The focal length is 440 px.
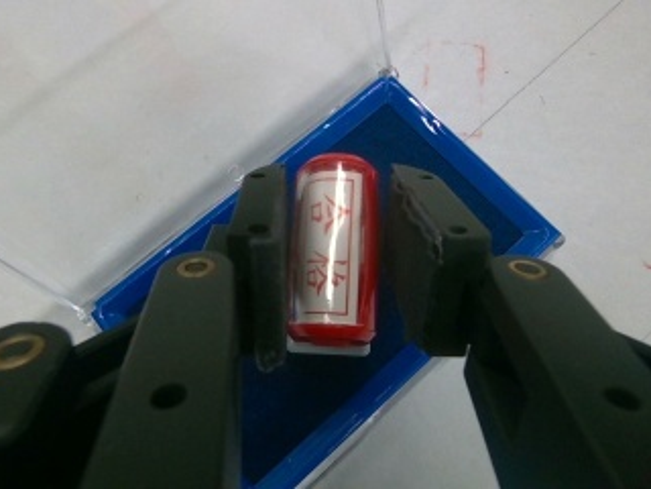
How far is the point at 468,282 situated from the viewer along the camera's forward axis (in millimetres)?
82

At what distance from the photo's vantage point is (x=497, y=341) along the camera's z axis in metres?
0.07

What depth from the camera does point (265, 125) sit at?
0.573 feet

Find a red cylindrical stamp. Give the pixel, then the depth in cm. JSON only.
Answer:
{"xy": [334, 249], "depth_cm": 10.2}

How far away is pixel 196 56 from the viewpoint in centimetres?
18.3

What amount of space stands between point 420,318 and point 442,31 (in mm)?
147

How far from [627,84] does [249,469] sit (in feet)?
0.66

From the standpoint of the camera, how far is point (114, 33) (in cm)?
18.5

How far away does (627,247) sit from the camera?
0.16m

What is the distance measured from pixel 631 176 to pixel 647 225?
0.02 meters

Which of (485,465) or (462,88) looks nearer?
(485,465)

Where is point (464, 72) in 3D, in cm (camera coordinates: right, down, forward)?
(5.7, -7.0, 18.2)

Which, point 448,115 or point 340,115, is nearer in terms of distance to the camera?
point 340,115

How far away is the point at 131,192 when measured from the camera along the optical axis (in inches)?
6.53

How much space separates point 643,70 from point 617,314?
102 mm

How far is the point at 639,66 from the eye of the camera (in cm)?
18.3

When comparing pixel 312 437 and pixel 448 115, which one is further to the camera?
pixel 448 115

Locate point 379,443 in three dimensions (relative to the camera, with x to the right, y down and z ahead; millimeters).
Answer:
(17, 64, 144)
